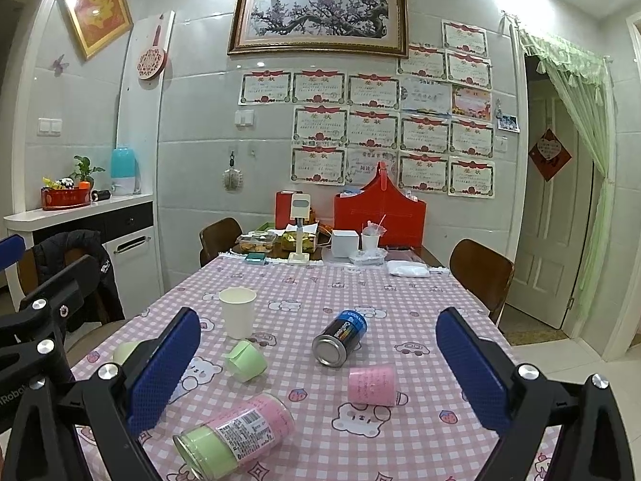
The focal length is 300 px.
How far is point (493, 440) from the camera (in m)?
0.270
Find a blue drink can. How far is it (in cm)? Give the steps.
Location: (340, 337)
Endpoints: (327, 325), (353, 351)
Size in the image = √((353 − 327)² + (351 − 325)²) = 37 px
Physical size ≈ 6.3 cm
Distance = focal length × physical size / size in the image = 300 × 6.3 / 37 = 51.1 cm
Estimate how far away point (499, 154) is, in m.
1.365
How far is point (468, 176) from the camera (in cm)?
140.7
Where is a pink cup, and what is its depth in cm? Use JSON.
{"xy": [373, 384], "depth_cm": 36.1}
